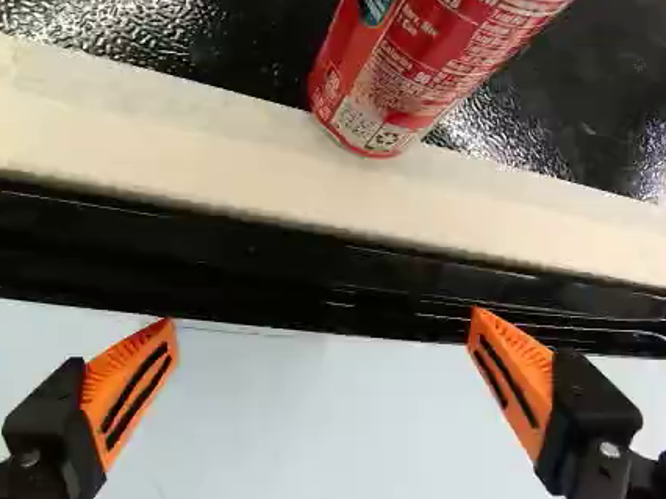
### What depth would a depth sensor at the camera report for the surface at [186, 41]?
I'd say 0.151 meters.

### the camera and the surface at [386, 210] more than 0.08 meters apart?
Yes.

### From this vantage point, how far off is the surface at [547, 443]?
Depth: 0.122 meters.

